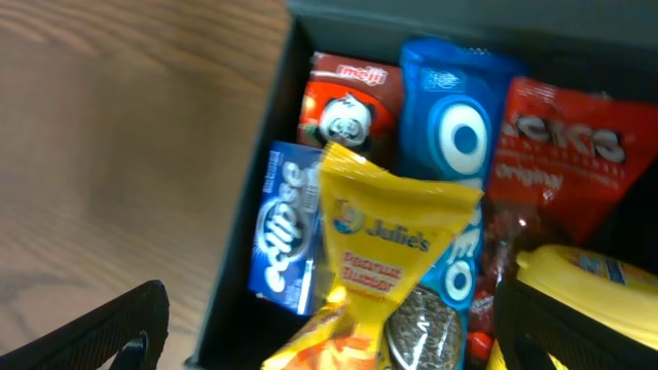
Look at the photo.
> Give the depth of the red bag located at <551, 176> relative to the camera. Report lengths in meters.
About 0.158 m.
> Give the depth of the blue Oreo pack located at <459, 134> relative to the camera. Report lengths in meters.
About 0.143 m.
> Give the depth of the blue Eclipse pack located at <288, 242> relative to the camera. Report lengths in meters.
About 0.155 m.
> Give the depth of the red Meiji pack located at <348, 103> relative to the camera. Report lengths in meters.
About 0.169 m.
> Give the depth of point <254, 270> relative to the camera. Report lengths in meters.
About 0.168 m.
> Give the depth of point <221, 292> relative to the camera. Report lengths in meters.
About 0.159 m.
